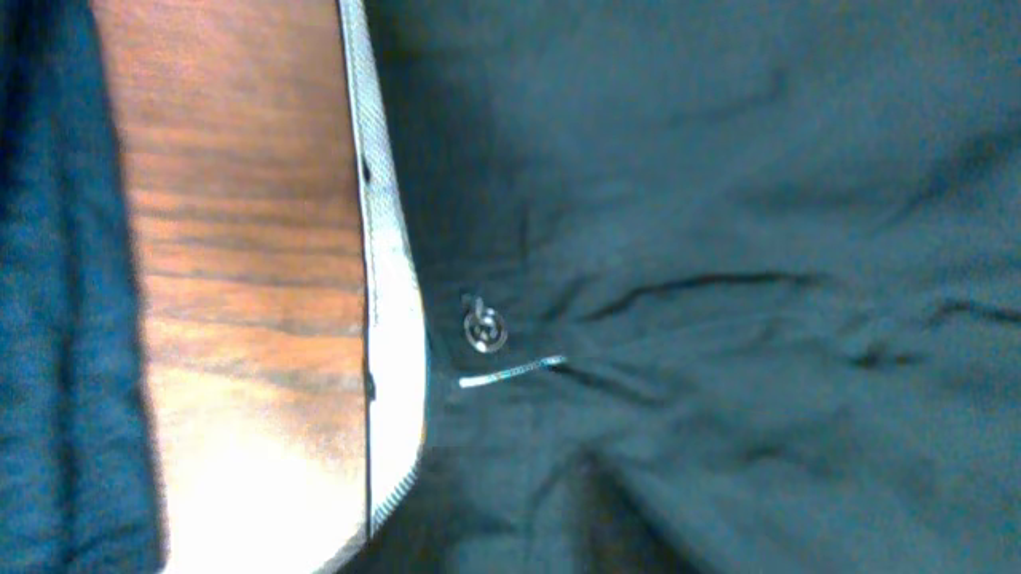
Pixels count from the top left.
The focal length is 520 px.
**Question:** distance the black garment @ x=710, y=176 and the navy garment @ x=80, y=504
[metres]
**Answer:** 0.253 metres

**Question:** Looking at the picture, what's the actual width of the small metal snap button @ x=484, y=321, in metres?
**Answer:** 0.018 metres

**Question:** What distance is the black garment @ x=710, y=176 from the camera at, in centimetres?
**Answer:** 23.3 centimetres

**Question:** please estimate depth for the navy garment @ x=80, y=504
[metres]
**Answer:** 0.143 metres

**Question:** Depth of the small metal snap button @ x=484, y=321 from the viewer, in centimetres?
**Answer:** 19.4 centimetres

